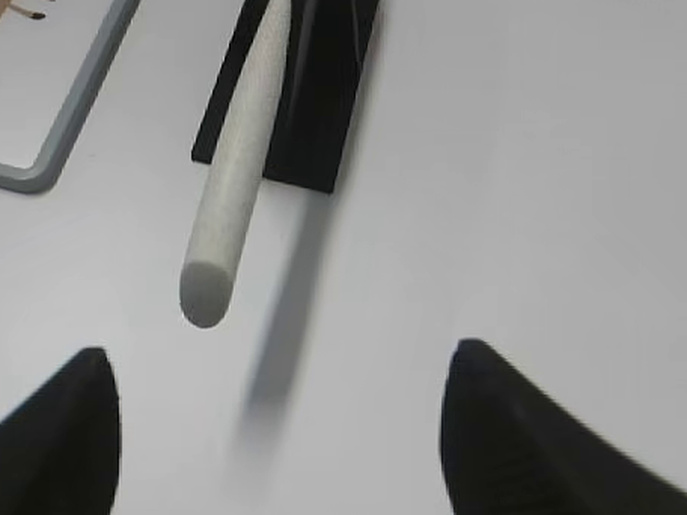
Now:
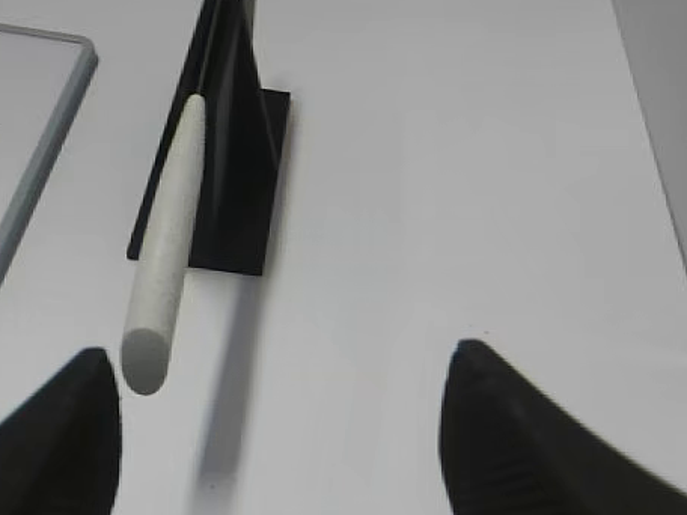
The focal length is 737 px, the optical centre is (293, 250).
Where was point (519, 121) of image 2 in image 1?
[640, 36]
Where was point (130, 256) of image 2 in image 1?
[195, 158]
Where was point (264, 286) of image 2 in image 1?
[333, 204]
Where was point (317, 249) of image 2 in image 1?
[394, 166]
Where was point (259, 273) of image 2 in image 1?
[330, 190]
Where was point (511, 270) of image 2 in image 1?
[607, 211]
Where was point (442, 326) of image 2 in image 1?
[522, 266]
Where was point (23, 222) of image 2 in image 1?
[84, 106]
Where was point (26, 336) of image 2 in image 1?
[82, 232]
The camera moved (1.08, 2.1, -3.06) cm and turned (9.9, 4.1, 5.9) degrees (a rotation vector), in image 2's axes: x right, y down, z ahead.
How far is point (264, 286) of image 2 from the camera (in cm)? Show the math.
Match in image 1: (333, 204)
Lens distortion: small
Corrected for the turn = (333, 204) rotated by (-9.9, -4.1, -5.9) degrees = (282, 330)
Disparity in y = 330 - 286 = 44 px
Pixels from centre = 330 - 250 = 80 px
Depth = (focal length · move down - pixels from centre · move ahead) / disparity = (737 · 2.1 - 80 · (-3.06)) / 44 = (1547.7 - (-244.8)) / 44 = 1792.5 / 44 = 40.7 cm
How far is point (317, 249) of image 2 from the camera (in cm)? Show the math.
Match in image 1: (394, 166)
Lens distortion: small
Corrected for the turn = (394, 166) rotated by (-9.9, -4.1, -5.9) degrees = (338, 287)
Disparity in y = 287 - 249 = 38 px
Pixels from centre = 287 - 250 = 37 px
Depth = (focal length · move down - pixels from centre · move ahead) / disparity = (737 · 2.1 - 37 · (-3.06)) / 38 = (1547.7 - (-113.22)) / 38 = 1660.92 / 38 = 43.7 cm
